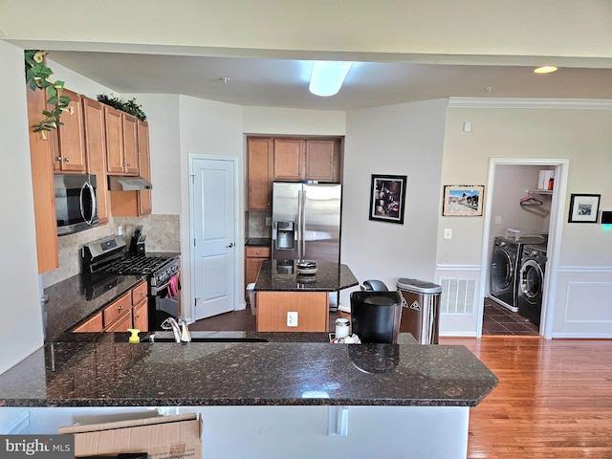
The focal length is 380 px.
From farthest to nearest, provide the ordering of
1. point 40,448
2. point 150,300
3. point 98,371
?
1. point 150,300
2. point 98,371
3. point 40,448

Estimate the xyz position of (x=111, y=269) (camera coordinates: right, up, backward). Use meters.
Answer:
(-1.73, -0.35, -3.35)

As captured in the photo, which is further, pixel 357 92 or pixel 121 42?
pixel 357 92

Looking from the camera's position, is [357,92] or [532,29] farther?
[357,92]

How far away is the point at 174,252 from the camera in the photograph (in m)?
4.09

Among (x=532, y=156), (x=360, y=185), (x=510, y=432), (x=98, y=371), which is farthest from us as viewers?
(x=360, y=185)

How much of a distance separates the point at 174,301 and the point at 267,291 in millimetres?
1332

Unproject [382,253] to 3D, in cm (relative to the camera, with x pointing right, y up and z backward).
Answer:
(92, -29, -450)

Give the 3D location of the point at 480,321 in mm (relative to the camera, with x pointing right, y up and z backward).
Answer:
(1929, -1020, -4164)

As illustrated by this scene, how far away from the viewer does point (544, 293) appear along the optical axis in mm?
4246

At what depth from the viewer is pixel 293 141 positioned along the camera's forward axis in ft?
16.4

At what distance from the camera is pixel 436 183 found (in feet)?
13.1

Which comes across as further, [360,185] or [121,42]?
[360,185]

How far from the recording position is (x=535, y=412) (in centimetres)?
280

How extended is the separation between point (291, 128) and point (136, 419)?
4.07 meters

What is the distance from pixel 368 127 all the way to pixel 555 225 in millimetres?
2319

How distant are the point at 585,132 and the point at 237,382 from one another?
444cm

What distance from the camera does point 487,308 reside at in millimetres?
5191

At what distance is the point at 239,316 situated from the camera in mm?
4652

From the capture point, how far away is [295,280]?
296 centimetres

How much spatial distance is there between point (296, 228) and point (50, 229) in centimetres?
310

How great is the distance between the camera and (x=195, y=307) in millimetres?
4359

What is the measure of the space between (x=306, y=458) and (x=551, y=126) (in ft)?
13.5
